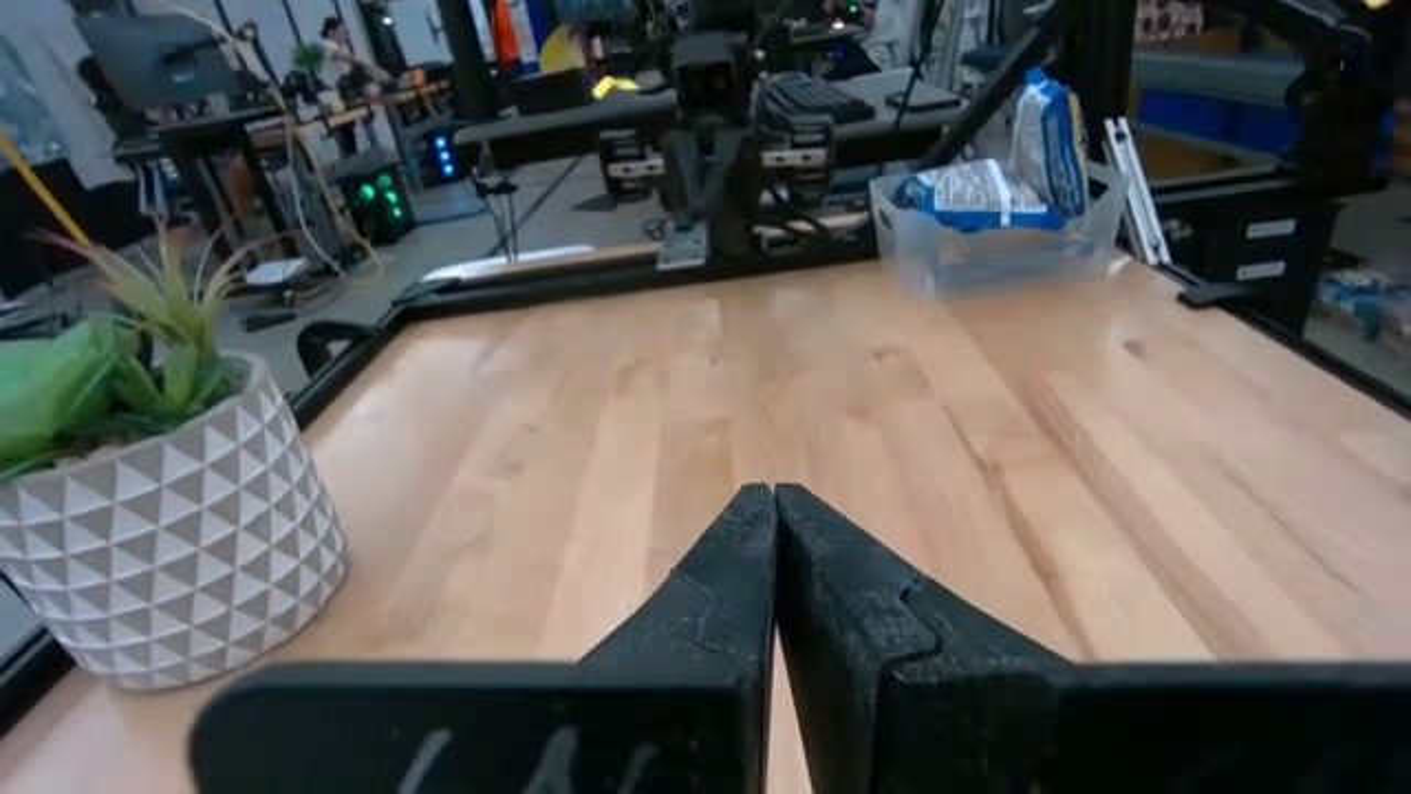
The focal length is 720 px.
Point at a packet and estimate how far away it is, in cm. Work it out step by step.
Location: (1046, 146)
Endpoints: (1045, 75), (1050, 203)
Span in the image = √((1050 - 1045)² + (203 - 75)²) = 128 px
True span ≈ 11.0 cm
Depth = focal length × true span / span in the image = 720 × 11.0 / 128 = 61.9 cm
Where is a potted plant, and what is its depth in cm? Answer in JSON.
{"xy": [173, 543], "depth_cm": 31.2}
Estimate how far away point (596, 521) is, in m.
0.414
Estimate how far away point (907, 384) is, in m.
0.501
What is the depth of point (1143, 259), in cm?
63.6
